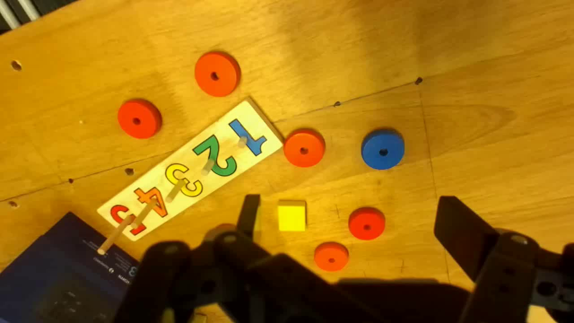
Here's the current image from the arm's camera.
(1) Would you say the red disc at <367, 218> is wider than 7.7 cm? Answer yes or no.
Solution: No.
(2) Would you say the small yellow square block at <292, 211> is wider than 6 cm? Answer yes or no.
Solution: No.
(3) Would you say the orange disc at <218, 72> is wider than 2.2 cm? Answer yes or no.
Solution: Yes.
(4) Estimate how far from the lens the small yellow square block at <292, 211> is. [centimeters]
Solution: 33.4 cm.
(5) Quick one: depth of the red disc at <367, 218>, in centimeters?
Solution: 33.1 cm.
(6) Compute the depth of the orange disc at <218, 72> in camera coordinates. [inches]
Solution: 10.8 in.
